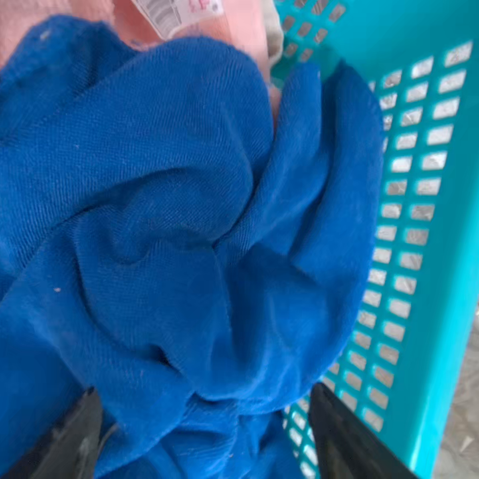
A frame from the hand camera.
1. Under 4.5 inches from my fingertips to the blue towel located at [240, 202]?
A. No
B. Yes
B.
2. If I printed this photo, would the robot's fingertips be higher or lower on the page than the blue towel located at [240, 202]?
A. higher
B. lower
B.
